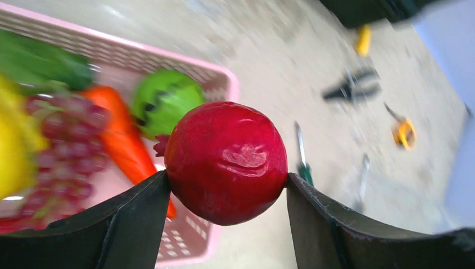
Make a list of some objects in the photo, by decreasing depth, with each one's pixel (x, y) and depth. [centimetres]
- yellow handled tool: [404, 133]; 57.7 cm
- yellow handled tool: [362, 46]; 48.6 cm
- black pliers: [351, 89]; 48.3 cm
- pink plastic basket: [119, 63]; 26.4 cm
- orange carrot: [122, 140]; 25.1 cm
- purple grape bunch: [73, 125]; 21.9 cm
- yellow banana: [10, 95]; 19.9 cm
- green cucumber: [25, 59]; 19.8 cm

